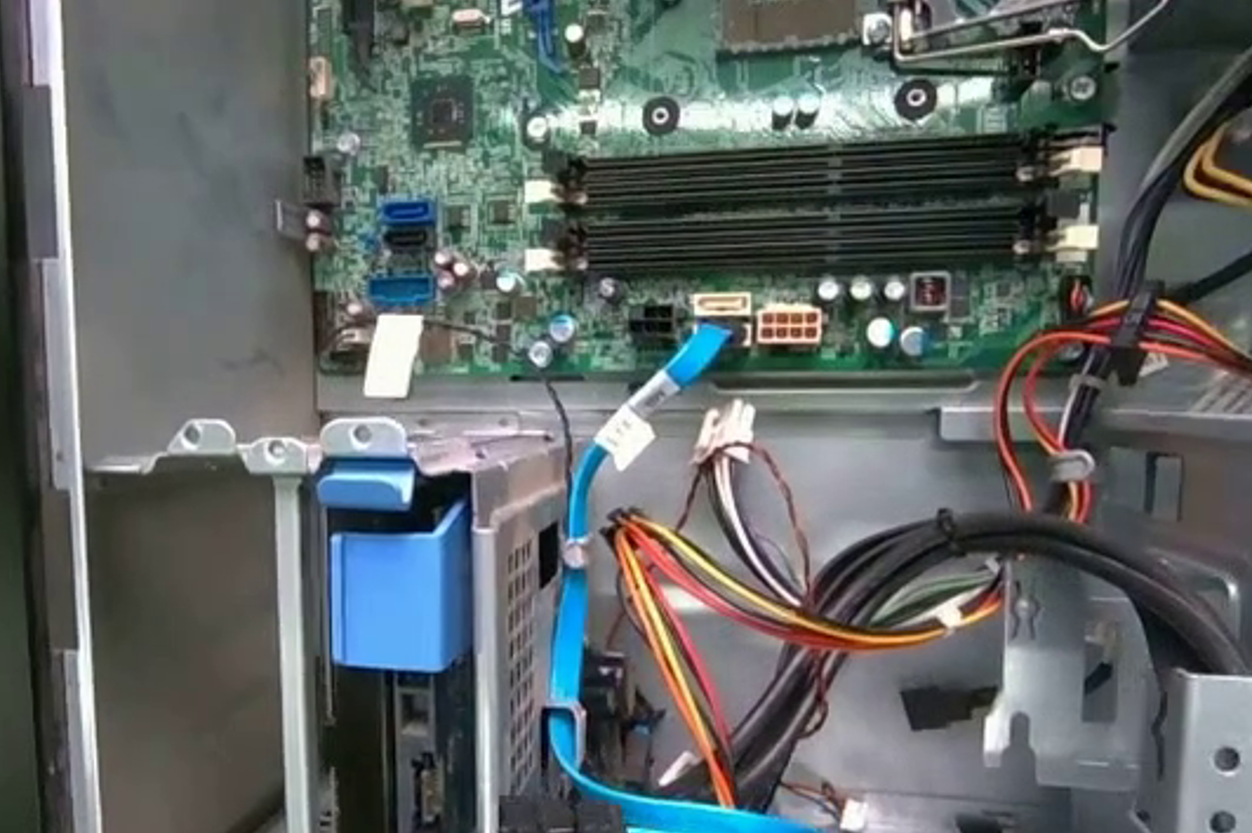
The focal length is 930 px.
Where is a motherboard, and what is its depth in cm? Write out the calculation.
Position in the image: (610, 125)
Opposite edges: (314, 140), (1102, 140)
Size in the image = 1102 - 314 = 788 px
Actual size ≈ 23.8 cm
Depth = focal length × actual size / size in the image = 930 × 23.8 / 788 = 28.1 cm
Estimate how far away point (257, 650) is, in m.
0.294
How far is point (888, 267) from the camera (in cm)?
27.5
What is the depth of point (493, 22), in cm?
30.0
